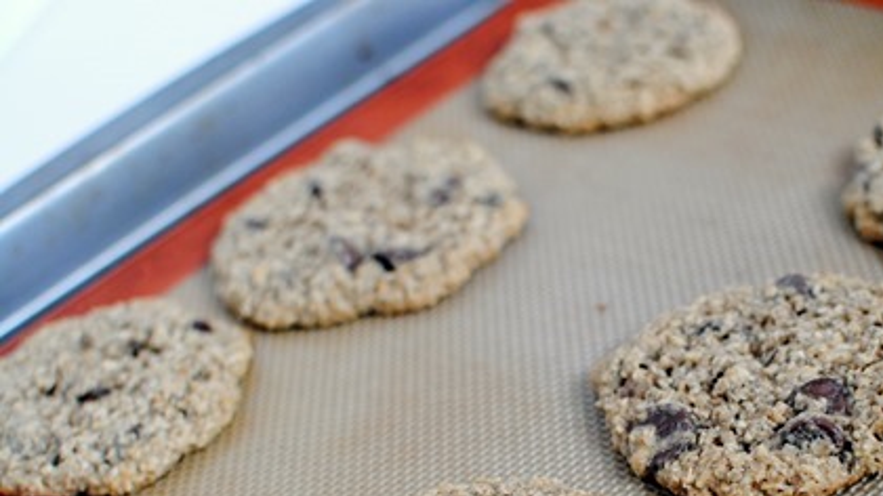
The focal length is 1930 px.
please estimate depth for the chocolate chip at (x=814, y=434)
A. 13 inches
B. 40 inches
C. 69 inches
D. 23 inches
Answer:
A.
